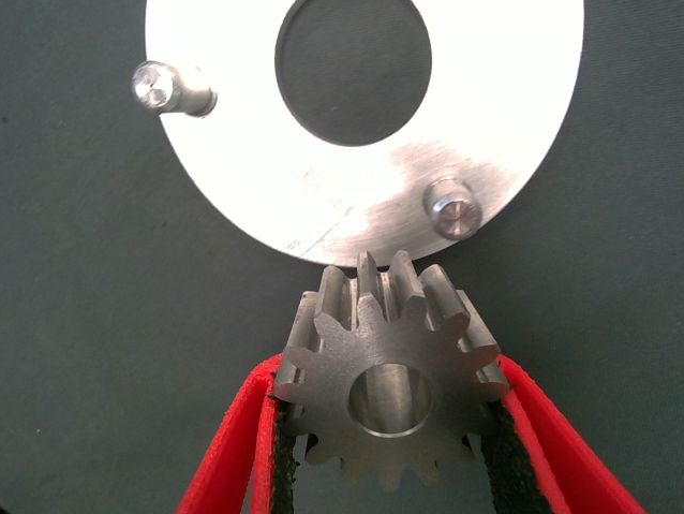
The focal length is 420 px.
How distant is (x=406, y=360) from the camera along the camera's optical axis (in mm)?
71

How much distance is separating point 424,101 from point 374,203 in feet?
0.120

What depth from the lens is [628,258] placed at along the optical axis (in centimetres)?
14.8

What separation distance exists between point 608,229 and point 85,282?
0.208 m

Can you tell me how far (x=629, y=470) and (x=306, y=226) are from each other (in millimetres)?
173

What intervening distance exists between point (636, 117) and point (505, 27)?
0.053 m

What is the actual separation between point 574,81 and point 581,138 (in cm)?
2.0

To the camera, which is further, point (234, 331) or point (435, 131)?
point (234, 331)

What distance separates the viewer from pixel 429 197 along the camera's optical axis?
13.5cm

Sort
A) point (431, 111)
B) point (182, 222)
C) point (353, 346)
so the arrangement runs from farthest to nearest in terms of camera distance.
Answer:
point (182, 222), point (431, 111), point (353, 346)

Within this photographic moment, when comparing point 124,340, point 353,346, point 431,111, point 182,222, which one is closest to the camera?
point 353,346

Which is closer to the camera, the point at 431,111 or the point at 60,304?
the point at 431,111

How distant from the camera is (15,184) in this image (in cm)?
16.6

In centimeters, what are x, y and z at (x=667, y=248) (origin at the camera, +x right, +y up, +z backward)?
(11.6, 0.3, -14.5)

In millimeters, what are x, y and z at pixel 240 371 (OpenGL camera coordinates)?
(-44, -50, -181)

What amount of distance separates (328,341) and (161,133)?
11.9 cm

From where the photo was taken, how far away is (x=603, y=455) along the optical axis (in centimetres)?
17.3

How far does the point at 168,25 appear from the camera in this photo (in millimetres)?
134

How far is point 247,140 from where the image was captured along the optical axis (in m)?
0.142

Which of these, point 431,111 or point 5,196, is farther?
point 5,196

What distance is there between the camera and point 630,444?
17.0cm

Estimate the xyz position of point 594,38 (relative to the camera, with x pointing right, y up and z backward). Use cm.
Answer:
(7.8, 6.8, -12.7)

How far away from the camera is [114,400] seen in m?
0.194
